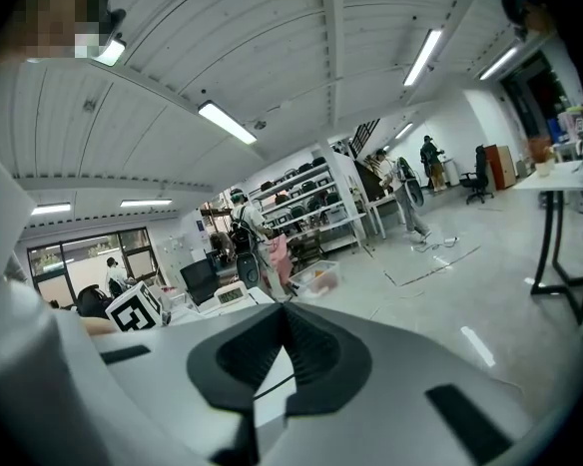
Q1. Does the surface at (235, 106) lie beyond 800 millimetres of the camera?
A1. yes

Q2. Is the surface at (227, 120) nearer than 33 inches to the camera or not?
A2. no

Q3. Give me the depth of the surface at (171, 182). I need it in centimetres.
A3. I'd say 273.4 centimetres.

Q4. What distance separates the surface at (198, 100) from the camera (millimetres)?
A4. 1288 millimetres, roughly.

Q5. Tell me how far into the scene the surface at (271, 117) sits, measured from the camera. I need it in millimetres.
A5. 2239 millimetres from the camera.

